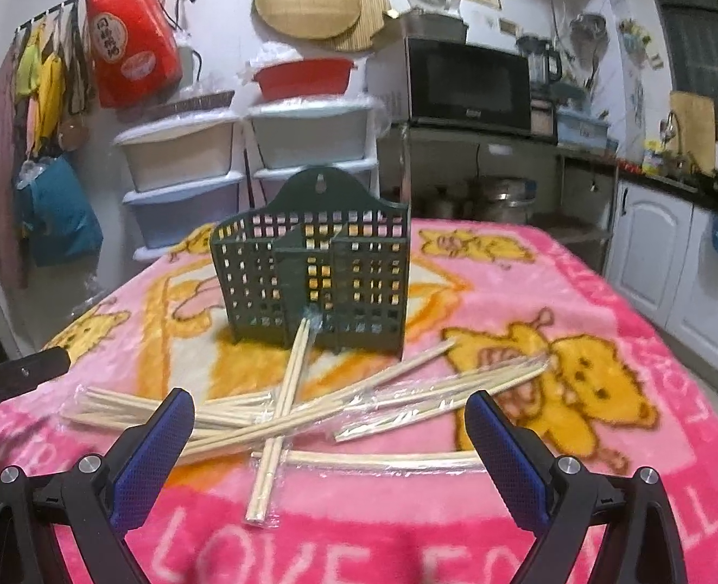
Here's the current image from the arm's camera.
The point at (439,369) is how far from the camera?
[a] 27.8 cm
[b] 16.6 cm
a

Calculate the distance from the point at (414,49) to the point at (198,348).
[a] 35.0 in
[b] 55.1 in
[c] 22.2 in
a

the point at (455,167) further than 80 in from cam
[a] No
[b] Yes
a

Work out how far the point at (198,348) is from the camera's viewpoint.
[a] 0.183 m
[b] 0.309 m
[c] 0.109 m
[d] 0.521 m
b

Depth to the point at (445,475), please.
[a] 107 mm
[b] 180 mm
b

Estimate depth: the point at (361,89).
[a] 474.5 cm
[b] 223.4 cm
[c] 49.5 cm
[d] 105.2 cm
d

